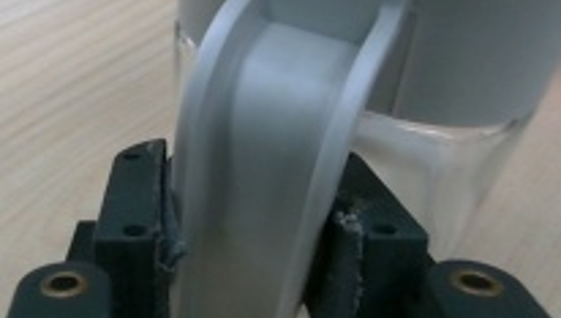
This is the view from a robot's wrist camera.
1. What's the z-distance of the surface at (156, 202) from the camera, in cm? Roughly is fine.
8 centimeters or so.
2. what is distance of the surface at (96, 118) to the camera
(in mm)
Somewhere near 196 millimeters.
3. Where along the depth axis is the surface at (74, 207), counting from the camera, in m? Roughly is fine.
Looks like 0.17 meters.
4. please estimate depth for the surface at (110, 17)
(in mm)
242 millimeters or so.
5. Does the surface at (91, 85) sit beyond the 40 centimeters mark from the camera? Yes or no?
No.
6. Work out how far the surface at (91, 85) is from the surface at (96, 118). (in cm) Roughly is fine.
It's about 2 centimeters.
